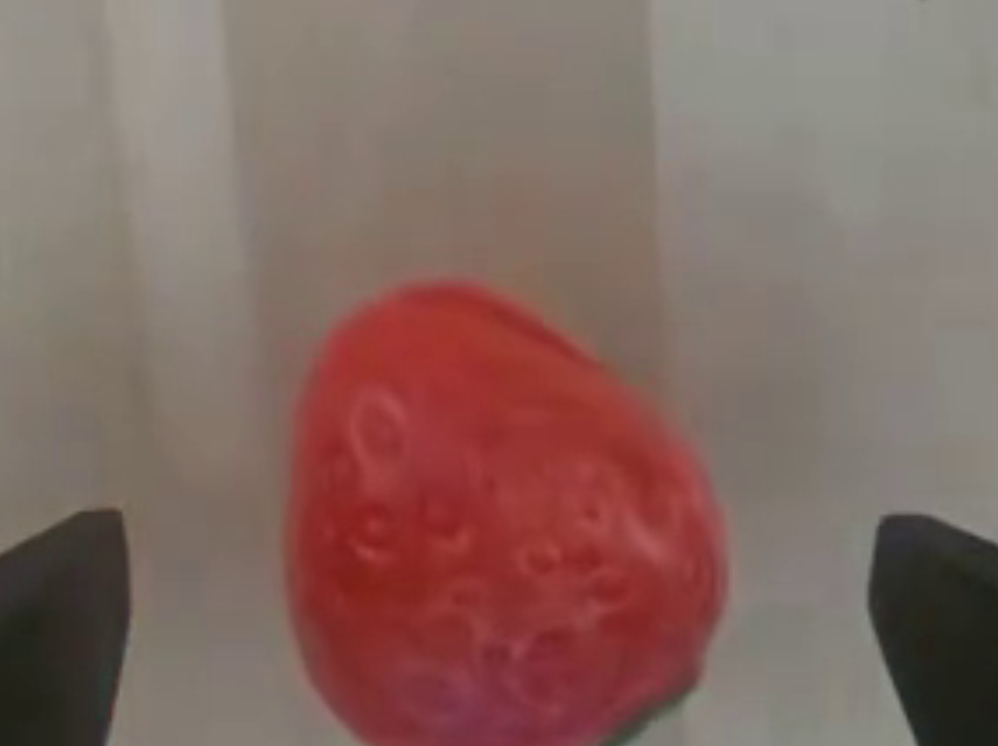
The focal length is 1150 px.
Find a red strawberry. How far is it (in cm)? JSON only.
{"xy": [506, 530], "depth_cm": 9.6}
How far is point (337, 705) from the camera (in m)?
0.11
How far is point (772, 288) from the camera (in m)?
0.14
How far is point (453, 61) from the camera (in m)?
0.13
